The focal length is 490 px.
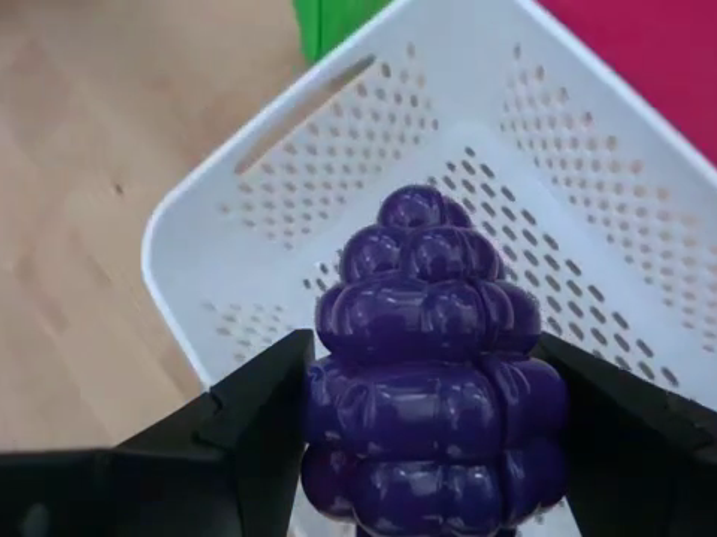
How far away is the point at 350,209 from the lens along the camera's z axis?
0.761ft

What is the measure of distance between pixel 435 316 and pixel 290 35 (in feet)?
0.781

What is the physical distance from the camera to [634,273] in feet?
0.634

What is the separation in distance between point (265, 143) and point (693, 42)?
18.0 centimetres

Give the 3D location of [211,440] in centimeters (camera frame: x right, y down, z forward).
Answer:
(-1.8, 2.2, 6.1)

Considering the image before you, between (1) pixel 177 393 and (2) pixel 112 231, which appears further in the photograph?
(2) pixel 112 231

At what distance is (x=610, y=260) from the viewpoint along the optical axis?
0.647 ft

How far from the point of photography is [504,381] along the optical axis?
0.069 m

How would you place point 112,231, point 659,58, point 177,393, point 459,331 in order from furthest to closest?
1. point 112,231
2. point 177,393
3. point 659,58
4. point 459,331

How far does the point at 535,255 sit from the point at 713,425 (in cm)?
14.9

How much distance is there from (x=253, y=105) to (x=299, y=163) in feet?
0.307

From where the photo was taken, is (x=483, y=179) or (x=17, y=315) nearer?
(x=483, y=179)

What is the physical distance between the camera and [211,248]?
7.78 inches

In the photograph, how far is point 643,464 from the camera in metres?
0.065

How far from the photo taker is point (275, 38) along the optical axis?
266 millimetres

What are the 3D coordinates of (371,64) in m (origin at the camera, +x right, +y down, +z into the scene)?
(0.005, -0.070, 0.165)

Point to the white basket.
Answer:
(619, 224)

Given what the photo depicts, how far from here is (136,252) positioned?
0.270 metres
